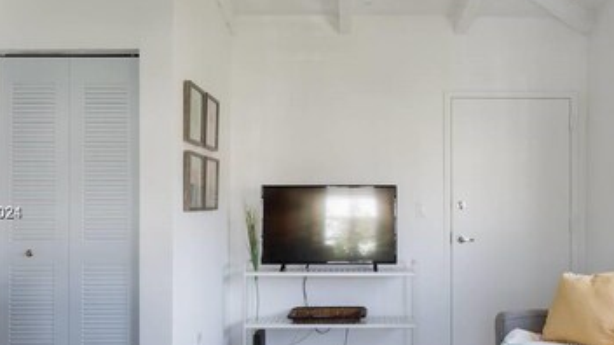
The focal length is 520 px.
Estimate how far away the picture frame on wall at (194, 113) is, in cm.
301.8
